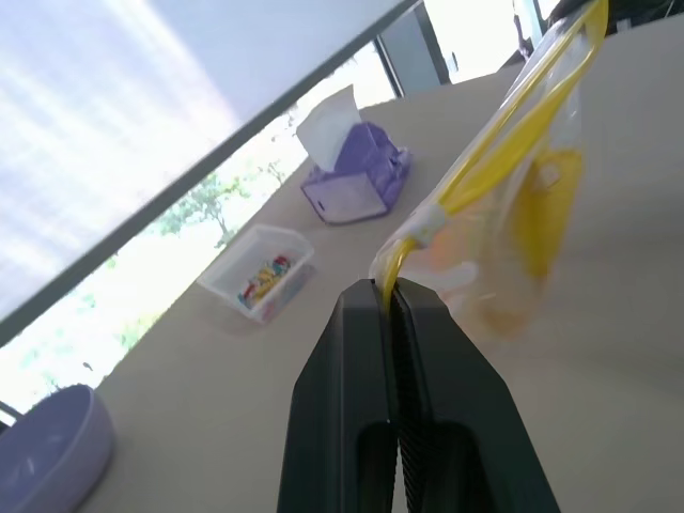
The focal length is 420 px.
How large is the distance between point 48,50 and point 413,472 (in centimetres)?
79.2

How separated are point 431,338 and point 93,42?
2.619 feet

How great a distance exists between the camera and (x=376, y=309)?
80 millimetres

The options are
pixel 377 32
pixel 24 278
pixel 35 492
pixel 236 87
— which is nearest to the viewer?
pixel 35 492

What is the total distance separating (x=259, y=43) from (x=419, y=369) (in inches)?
36.20

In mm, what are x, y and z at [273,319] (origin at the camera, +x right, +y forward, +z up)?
(-70, 430, -57)

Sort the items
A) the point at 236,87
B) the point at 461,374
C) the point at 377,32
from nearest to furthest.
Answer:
the point at 461,374
the point at 236,87
the point at 377,32

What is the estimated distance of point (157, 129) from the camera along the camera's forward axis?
2.414 ft

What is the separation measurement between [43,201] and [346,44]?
0.715 m

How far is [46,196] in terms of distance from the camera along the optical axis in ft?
2.110

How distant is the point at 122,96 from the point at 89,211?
198 millimetres

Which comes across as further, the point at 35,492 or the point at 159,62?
the point at 159,62

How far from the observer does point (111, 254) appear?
711mm

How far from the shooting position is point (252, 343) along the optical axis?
0.416 m

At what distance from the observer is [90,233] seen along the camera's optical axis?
0.687 metres

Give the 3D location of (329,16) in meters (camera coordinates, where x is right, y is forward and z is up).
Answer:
(-0.028, 0.958, 0.568)

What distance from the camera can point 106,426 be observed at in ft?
1.205

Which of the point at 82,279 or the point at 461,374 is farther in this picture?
the point at 82,279

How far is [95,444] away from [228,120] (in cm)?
62.6

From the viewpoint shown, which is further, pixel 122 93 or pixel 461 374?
pixel 122 93

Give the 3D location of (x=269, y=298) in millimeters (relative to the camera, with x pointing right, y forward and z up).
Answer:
(-72, 427, -36)

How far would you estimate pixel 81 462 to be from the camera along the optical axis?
34.6 cm

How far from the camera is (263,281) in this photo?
0.463 m
